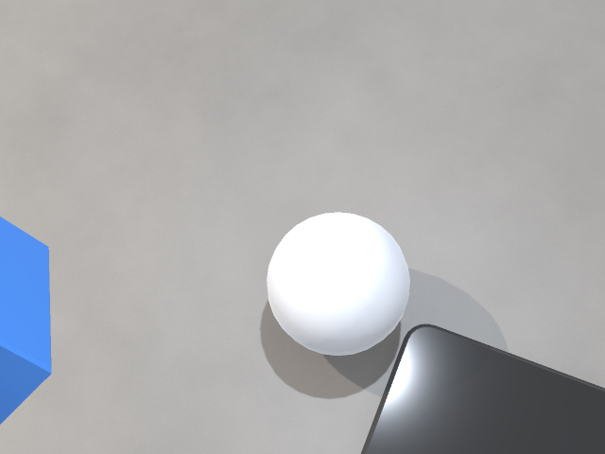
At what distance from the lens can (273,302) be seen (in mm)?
369

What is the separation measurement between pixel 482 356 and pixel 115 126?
0.197m

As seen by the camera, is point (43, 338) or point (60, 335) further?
point (60, 335)

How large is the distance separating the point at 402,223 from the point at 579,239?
3.05 inches

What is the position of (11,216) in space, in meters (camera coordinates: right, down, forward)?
(-0.130, -0.005, 0.426)

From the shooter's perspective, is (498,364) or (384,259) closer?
(384,259)

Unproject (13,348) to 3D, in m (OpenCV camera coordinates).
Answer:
(-0.070, 0.030, 0.232)

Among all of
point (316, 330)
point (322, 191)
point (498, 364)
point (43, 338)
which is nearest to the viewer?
point (43, 338)

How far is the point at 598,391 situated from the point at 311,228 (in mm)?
133

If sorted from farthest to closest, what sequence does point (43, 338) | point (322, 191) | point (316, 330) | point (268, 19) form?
point (268, 19) > point (322, 191) > point (316, 330) > point (43, 338)

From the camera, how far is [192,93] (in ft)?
1.486

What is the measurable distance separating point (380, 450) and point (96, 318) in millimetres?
131

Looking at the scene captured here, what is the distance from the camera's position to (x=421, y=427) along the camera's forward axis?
1.230 ft

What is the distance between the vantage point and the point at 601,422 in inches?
14.77

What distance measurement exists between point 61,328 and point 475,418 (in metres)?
0.175

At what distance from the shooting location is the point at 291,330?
0.367 meters

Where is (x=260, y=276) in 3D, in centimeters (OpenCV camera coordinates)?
(-1.8, 2.1, 41.2)

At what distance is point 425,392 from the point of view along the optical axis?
1.250 ft

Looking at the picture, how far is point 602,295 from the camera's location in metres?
0.407

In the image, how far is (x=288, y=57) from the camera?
46.1 centimetres

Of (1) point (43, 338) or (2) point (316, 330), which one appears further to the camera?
(2) point (316, 330)

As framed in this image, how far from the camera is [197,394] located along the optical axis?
1.279 ft

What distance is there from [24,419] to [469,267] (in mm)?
196
